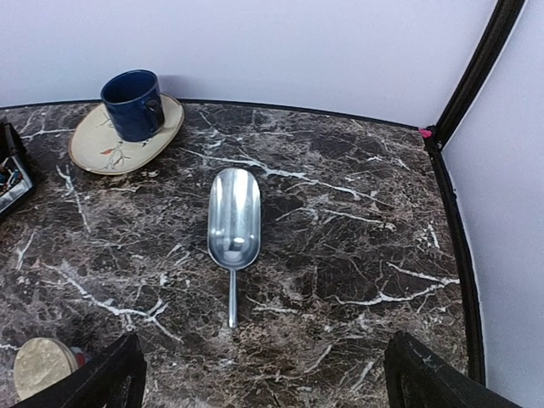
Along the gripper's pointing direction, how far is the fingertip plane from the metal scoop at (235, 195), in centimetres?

23.4 centimetres.

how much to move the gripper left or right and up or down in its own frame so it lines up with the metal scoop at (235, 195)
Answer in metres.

0.033 metres to the left / 0.044 metres down.

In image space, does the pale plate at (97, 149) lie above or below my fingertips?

Above.

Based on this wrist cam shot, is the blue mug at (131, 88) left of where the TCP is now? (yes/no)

Yes.

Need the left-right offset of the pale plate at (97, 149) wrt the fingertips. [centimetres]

27.5 centimetres to the left.

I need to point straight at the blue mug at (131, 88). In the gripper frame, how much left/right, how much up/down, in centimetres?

21.4 centimetres to the left / 7.8 centimetres up.

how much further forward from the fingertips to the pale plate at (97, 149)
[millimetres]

355 millimetres.

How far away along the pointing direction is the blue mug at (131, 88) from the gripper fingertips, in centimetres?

38.6 centimetres.

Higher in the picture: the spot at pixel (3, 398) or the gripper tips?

The gripper tips.

